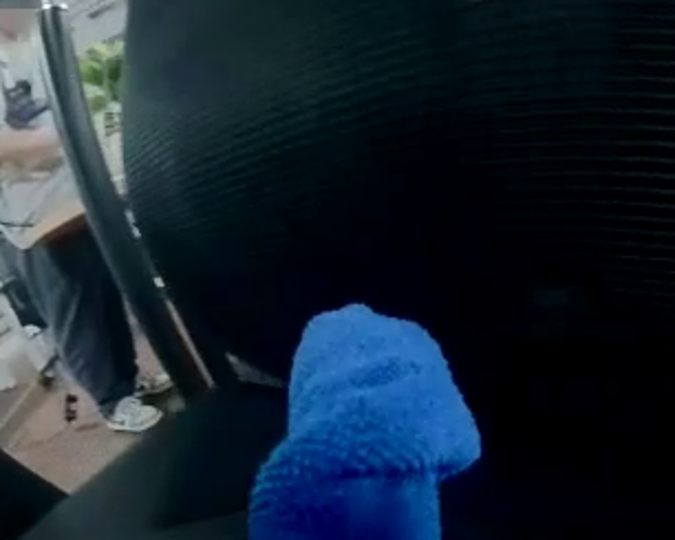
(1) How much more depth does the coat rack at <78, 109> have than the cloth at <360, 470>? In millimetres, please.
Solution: 290 mm
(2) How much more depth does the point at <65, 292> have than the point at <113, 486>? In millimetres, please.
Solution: 728 mm
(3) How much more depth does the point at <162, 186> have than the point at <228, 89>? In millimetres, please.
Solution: 42 mm
